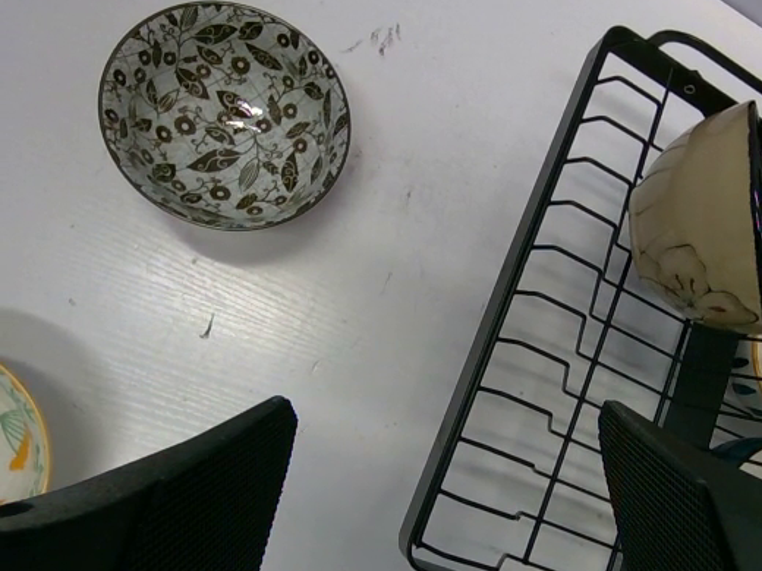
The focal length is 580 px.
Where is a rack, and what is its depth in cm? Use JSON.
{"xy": [509, 521], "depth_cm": 37.4}
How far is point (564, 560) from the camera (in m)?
0.383
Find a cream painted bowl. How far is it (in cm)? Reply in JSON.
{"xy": [698, 213], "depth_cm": 24.0}
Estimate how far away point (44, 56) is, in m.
0.310
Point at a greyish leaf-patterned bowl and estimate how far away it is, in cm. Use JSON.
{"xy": [226, 125], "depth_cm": 32.7}
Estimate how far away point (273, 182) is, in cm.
33.1
